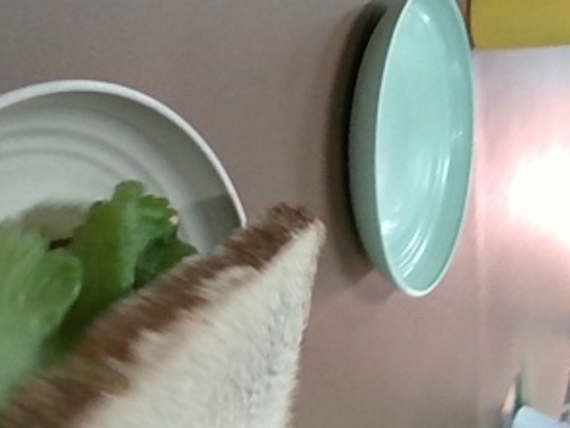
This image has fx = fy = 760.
Determine whether the spot at (384, 413) is positioned farther from the camera than the spot at (174, 170). (Y/N)
Y
Determine whether the spot at (12, 337) is positioned farther from the camera than the spot at (545, 271). (Y/N)
N
Determine whether the spot at (469, 249) is positioned farther from the camera than the spot at (191, 39). (Y/N)
Y
Estimate how far from the lens the spot at (382, 397) is. Answer in inches.
about 20.9 inches
Tell me how far it is between the spot at (12, 337) and the spot at (469, 249). Answer in inches.
about 23.2 inches
